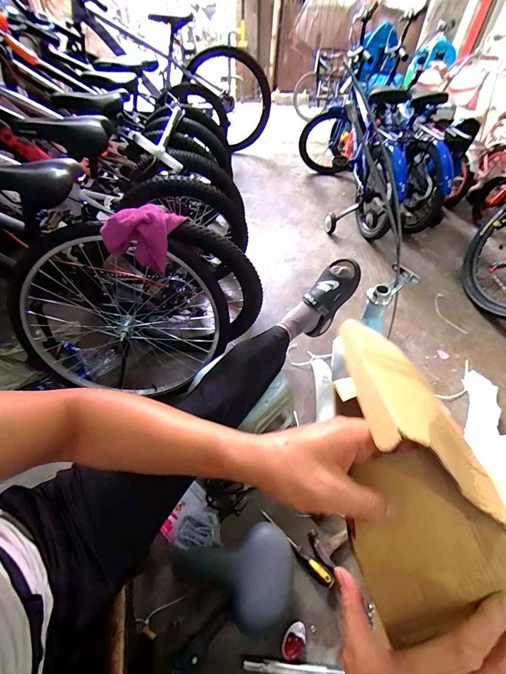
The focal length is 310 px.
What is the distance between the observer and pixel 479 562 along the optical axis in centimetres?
23.6

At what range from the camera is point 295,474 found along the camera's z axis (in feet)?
0.760

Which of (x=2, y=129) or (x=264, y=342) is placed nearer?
(x=264, y=342)

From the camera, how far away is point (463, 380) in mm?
1144

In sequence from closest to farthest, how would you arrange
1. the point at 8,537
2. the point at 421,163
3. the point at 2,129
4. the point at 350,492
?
the point at 350,492
the point at 8,537
the point at 2,129
the point at 421,163

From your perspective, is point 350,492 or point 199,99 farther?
point 199,99

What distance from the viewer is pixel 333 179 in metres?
2.262

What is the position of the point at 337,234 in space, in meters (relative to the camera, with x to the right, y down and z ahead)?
(0.490, -0.592, 1.798)

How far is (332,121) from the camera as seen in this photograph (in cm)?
209.6

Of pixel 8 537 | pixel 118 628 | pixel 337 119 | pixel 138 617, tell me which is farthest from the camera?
pixel 337 119

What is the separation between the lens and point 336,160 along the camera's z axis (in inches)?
68.48

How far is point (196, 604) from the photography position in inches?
28.00

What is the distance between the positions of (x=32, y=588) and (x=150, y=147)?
47.17 inches

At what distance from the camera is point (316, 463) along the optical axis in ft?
0.761

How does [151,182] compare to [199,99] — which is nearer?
[151,182]

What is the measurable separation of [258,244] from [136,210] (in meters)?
0.972

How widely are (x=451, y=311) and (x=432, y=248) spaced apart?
0.515 metres

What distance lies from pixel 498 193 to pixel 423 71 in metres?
0.892

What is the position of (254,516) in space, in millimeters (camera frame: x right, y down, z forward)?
(5, 490, 850)

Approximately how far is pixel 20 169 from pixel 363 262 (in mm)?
1458

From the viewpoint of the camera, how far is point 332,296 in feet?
2.977

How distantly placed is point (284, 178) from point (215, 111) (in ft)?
2.609

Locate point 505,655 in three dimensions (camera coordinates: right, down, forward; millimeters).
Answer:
(186, 235, 230)
